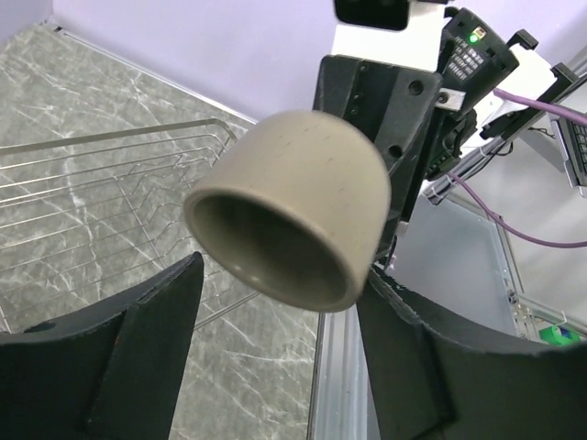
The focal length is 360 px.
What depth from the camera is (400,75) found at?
0.177 meters

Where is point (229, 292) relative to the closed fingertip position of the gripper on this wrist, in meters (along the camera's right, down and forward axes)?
(-0.095, 0.096, 0.431)

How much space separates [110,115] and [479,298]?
89.2 centimetres

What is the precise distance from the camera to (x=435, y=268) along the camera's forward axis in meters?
0.837

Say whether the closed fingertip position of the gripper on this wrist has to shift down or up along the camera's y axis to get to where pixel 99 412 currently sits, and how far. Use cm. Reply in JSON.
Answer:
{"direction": "down", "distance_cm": 2.1}

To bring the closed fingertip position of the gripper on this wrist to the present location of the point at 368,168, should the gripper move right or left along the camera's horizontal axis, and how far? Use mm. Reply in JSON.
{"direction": "right", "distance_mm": 30}

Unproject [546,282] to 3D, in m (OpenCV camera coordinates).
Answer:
(0.884, 0.211, 1.236)

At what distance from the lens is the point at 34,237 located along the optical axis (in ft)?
1.637

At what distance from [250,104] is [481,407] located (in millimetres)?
891

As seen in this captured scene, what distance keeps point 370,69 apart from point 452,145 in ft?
0.522

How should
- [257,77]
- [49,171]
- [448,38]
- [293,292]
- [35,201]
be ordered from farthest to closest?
1. [257,77]
2. [49,171]
3. [35,201]
4. [448,38]
5. [293,292]

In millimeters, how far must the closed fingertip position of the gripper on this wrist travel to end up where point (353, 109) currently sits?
101

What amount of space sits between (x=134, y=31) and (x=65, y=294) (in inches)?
23.51

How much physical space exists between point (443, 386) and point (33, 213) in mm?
609

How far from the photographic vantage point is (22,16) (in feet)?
2.271

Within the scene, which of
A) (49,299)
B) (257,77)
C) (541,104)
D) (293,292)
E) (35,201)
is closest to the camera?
(293,292)

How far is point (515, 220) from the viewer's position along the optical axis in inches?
44.97

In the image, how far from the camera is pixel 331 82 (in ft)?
0.616

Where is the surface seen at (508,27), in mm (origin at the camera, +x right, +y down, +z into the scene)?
(421, -380, 691)

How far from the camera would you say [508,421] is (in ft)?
0.163

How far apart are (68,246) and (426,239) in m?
0.749

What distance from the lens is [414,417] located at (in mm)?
78

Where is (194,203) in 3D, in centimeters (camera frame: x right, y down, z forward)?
(-3.1, -0.6, 11.4)

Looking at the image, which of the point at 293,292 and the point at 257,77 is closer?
the point at 293,292

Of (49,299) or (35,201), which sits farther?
(35,201)

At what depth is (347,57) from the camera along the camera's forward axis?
18.5 cm

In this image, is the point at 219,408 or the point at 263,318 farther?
the point at 263,318
